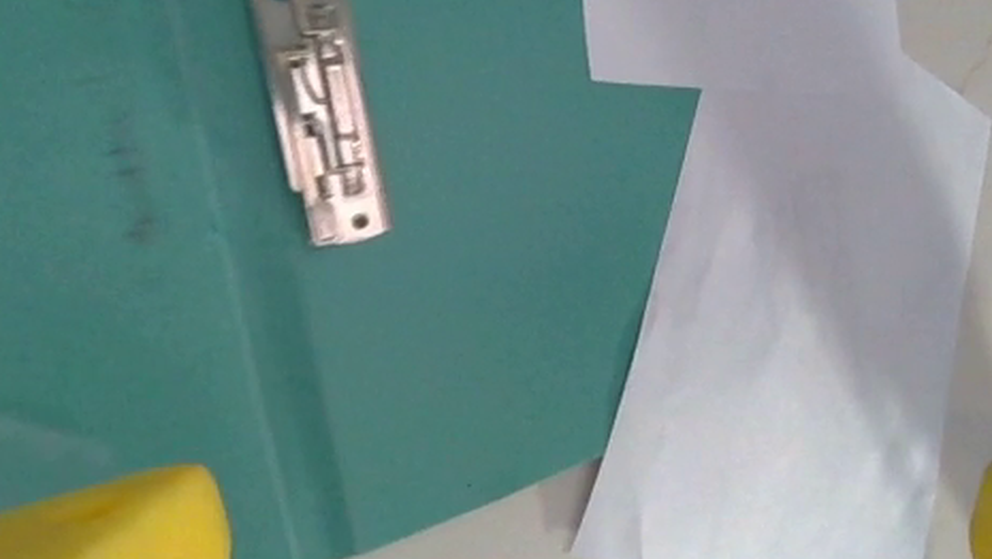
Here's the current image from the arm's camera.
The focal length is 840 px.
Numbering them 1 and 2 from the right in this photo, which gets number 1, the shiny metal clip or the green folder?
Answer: the shiny metal clip
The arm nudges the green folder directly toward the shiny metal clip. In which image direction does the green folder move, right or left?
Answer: right
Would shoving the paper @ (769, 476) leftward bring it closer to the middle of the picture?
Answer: yes
